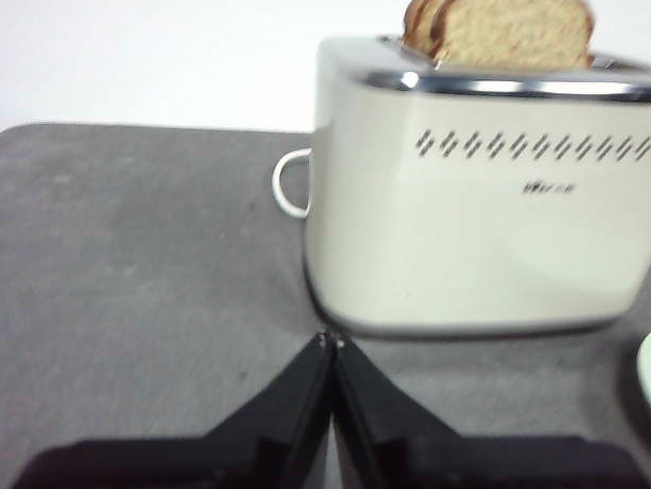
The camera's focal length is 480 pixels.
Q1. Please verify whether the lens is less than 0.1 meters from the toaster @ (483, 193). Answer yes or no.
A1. No.

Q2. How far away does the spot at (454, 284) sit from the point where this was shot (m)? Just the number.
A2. 0.312

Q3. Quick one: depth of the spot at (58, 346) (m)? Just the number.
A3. 0.325

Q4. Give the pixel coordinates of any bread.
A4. (515, 29)

